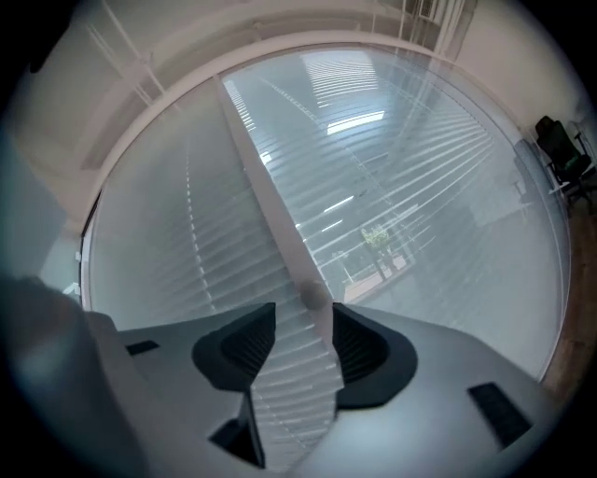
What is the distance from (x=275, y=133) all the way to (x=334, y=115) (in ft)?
0.503

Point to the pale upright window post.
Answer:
(266, 205)

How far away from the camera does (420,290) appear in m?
0.171

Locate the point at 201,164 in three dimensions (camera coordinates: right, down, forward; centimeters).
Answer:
(-24.5, -17.8, 28.8)

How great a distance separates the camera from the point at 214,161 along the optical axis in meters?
0.283

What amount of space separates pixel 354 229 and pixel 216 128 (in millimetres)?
466

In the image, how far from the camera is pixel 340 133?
260 millimetres

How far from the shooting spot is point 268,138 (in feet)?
0.911

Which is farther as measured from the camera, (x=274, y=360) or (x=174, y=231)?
(x=174, y=231)

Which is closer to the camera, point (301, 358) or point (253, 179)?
point (301, 358)

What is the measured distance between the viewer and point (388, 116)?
265 millimetres

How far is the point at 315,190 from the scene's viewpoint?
23.0 cm

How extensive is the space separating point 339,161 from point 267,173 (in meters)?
0.134

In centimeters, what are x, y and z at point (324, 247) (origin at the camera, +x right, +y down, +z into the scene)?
(3.6, 1.7, 20.5)

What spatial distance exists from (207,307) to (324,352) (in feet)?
0.661

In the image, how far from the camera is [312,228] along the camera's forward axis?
214 mm

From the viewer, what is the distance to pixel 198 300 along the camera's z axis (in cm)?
20.7

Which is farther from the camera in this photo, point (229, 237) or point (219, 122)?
point (219, 122)
